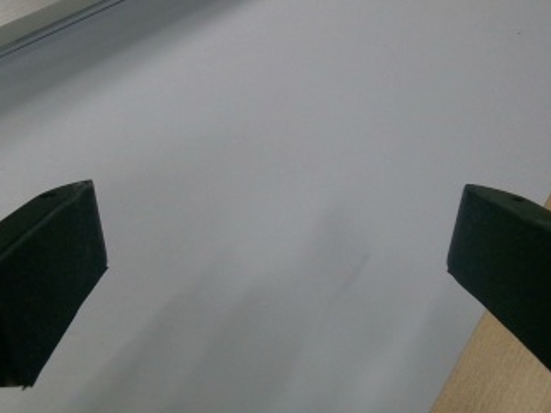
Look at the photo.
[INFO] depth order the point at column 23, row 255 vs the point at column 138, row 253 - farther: the point at column 138, row 253
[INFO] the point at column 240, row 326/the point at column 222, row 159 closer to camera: the point at column 240, row 326
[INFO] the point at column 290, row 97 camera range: 19 cm
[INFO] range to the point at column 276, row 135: 18 cm
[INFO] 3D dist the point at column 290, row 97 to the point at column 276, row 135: 3 cm
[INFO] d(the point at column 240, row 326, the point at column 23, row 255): 8 cm
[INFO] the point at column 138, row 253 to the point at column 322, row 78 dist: 13 cm
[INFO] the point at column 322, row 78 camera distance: 20 cm
